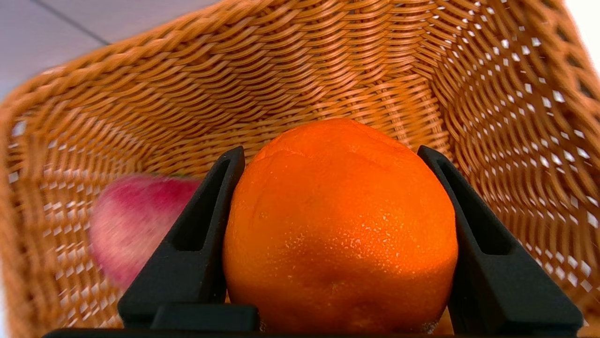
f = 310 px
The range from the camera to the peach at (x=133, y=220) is one hundred seventy-eight millimetres.
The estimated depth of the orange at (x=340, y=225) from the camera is seventy-two millimetres.
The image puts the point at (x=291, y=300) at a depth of seventy-four millimetres.
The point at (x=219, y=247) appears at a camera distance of eighty-seven millimetres.
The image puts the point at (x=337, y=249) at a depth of seventy-one millimetres.
